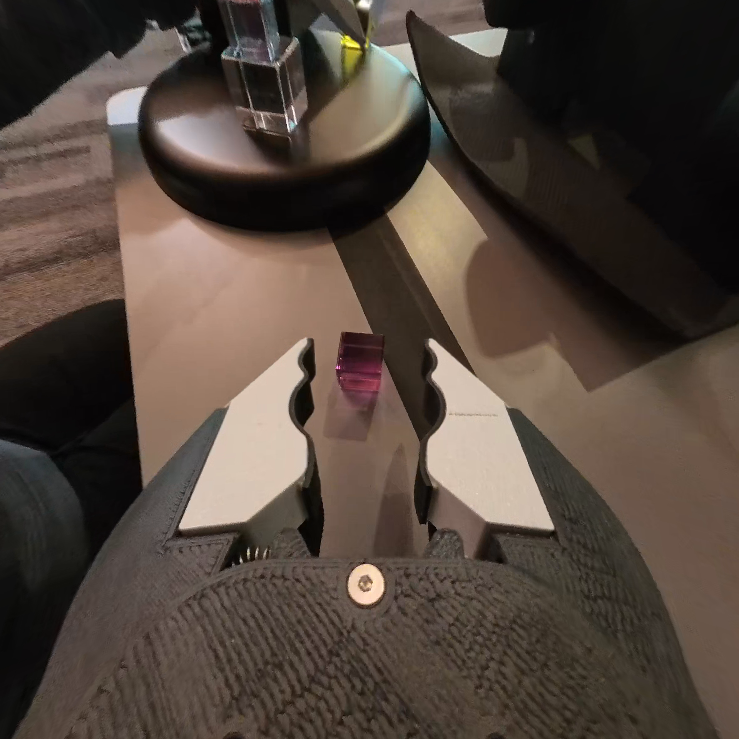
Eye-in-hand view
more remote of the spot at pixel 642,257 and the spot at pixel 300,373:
the spot at pixel 642,257
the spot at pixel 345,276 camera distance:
22 centimetres
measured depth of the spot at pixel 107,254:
111 centimetres
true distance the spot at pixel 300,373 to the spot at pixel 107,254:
142 centimetres
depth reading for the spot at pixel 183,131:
23 centimetres
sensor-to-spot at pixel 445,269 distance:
22 centimetres
